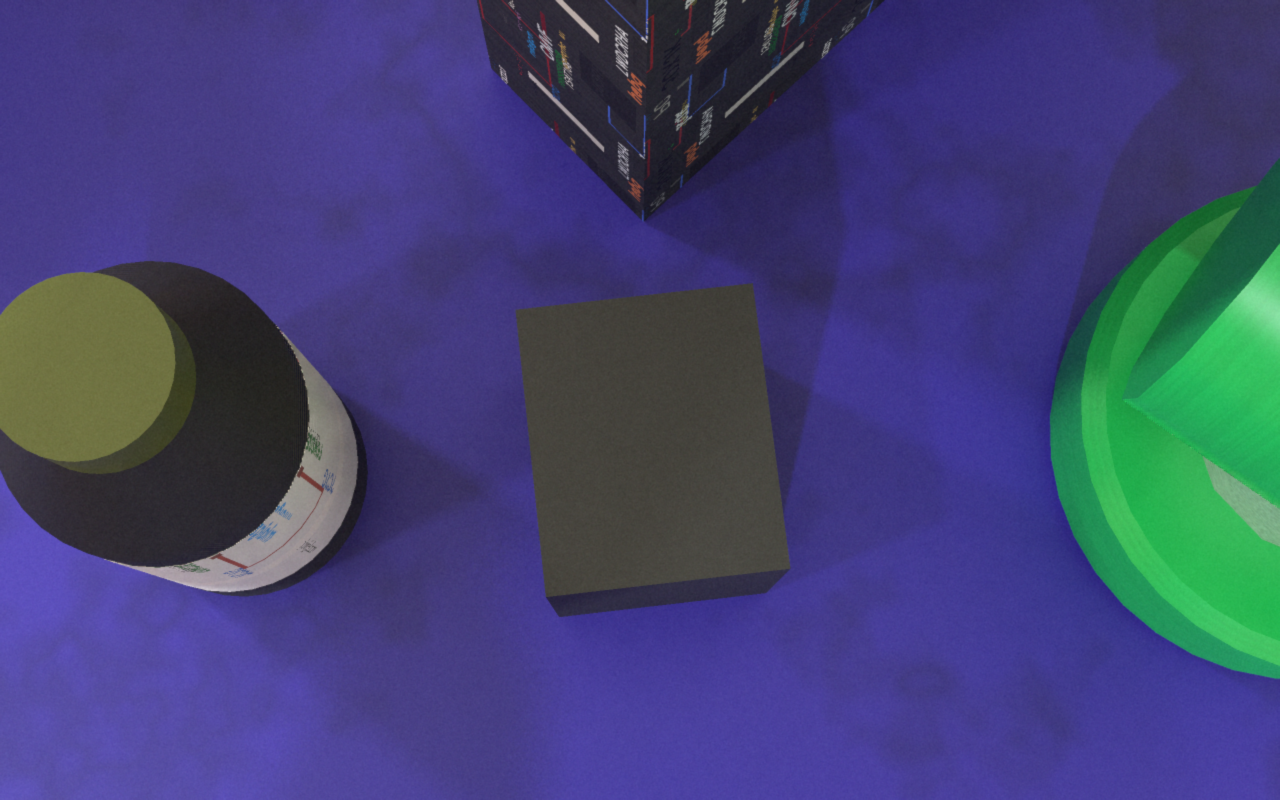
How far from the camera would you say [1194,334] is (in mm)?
283

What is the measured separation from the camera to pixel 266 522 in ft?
1.024

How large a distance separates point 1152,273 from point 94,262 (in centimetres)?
23.3

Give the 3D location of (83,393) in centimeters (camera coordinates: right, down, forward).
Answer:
(-8.6, -0.1, 26.6)

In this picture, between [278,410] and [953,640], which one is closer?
[278,410]

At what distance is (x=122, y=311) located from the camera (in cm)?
26.8

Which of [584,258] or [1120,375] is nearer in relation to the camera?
[1120,375]

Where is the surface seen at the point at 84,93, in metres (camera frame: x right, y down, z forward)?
(-0.129, -0.071, 0.400)

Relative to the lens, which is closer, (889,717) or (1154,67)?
(889,717)

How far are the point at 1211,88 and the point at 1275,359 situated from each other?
150 millimetres

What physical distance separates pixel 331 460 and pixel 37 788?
0.344 ft

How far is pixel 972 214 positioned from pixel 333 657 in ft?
0.575

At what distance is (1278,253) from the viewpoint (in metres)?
0.265

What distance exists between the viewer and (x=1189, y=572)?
0.345 m

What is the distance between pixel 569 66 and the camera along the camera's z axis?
1.124ft

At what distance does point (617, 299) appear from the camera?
329 millimetres

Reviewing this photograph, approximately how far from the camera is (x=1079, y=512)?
0.368m

